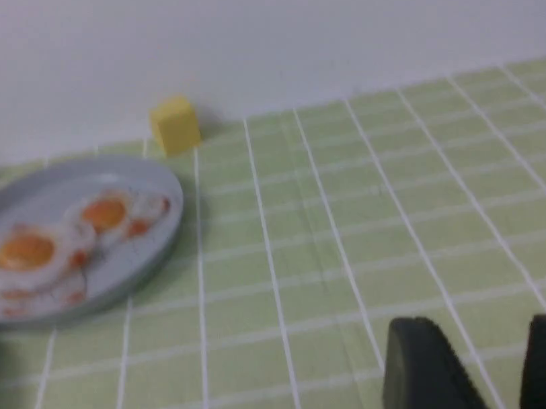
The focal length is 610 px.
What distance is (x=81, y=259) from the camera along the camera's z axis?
419mm

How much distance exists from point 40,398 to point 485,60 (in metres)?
0.47

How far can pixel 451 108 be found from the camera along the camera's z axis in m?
0.53

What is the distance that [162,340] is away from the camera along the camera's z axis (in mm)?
364

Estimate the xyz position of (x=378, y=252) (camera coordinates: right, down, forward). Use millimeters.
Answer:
(68, 31, 397)

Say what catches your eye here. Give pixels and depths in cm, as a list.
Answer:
- egg plate (13, 195): 50.6 cm

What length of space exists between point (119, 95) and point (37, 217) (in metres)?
0.14

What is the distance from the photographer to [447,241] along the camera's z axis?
395 millimetres

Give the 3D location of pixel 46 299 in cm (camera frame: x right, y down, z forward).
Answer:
(-15.1, 6.3, 39.9)

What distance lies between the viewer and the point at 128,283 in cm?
39.2

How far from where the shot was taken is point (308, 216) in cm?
44.1

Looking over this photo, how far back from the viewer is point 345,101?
0.57m

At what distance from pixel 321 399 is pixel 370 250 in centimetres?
11.7

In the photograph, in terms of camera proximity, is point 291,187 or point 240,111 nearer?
point 291,187

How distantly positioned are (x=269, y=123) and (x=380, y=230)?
0.19m

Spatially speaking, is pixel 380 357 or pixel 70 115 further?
pixel 70 115

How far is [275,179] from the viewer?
48.8 centimetres

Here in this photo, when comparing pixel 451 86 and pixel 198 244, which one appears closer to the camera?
pixel 198 244
